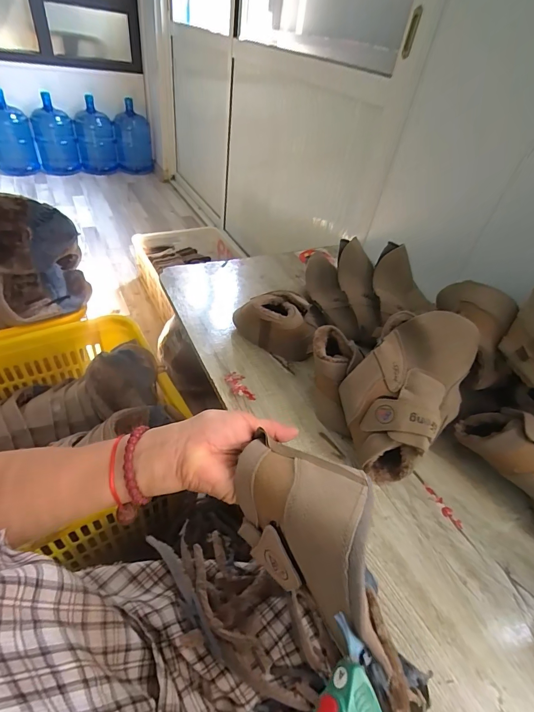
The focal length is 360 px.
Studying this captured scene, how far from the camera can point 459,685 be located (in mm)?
373

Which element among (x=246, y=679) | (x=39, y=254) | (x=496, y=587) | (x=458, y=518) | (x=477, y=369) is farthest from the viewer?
(x=39, y=254)

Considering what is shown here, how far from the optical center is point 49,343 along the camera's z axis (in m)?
0.891

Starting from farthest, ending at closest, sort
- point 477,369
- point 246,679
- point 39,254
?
point 39,254
point 477,369
point 246,679

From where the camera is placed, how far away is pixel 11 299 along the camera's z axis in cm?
94.2

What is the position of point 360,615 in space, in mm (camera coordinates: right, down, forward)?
(57, 159, 220)

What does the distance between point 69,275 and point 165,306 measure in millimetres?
548

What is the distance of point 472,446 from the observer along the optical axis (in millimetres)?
544

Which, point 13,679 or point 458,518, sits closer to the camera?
point 13,679

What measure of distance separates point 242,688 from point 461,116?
1151mm

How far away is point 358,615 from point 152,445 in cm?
19.2

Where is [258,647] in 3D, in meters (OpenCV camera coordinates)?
(-0.009, 0.310, 0.382)

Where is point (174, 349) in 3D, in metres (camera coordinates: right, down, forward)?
(-0.293, -0.019, 1.133)

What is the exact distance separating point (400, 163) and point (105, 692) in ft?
3.910

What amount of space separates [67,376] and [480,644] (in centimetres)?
100.5

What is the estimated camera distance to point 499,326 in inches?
22.05

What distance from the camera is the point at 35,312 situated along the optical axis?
933 mm

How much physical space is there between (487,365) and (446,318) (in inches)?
4.68

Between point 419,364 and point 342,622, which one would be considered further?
point 419,364

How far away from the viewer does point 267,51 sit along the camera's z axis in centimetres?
153.2

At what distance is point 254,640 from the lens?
37.5 centimetres

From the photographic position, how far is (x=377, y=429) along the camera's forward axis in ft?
1.620
